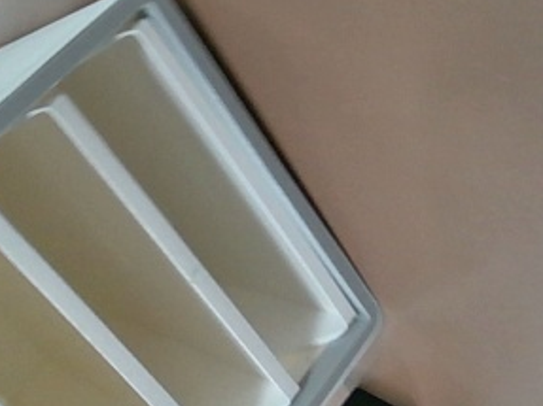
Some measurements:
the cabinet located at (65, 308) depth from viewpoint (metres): 0.379
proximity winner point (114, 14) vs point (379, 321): point (114, 14)
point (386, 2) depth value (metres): 0.316
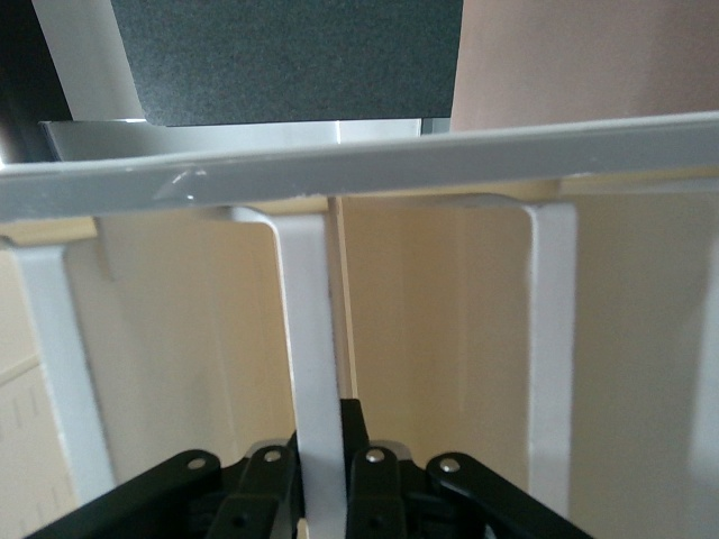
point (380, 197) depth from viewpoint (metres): 0.105
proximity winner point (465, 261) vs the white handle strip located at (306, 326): white handle strip located at (306, 326)
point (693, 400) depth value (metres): 0.161
